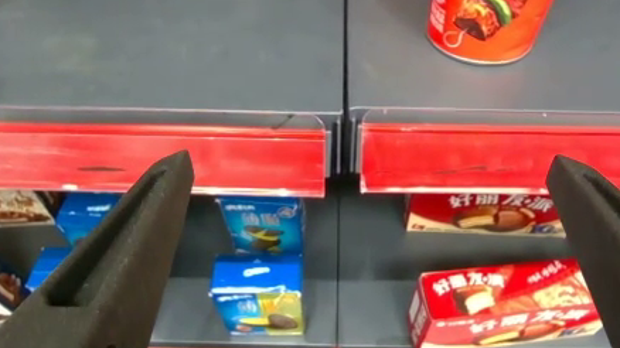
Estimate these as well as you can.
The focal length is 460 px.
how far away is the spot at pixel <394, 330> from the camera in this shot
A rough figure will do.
22 inches
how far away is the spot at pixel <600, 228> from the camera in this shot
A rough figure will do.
4 inches
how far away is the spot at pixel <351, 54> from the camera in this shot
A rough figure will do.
11 inches
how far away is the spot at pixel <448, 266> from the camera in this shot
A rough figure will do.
24 inches
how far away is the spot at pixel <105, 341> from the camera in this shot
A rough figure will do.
3 inches
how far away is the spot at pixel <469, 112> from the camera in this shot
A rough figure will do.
10 inches
